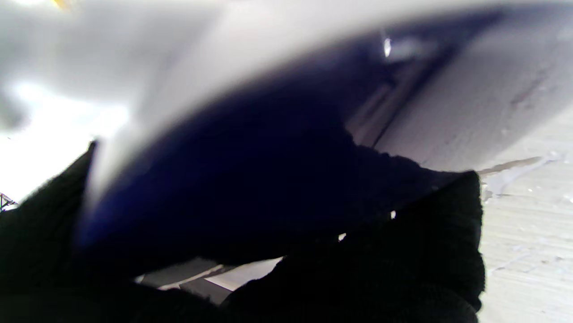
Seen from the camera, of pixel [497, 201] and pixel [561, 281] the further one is pixel [561, 281].
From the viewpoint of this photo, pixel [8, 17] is 0.16 m away.
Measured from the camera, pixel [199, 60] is 0.15 m away.
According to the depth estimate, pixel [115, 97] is 0.19 m from the camera.
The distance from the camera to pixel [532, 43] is 0.09 m.
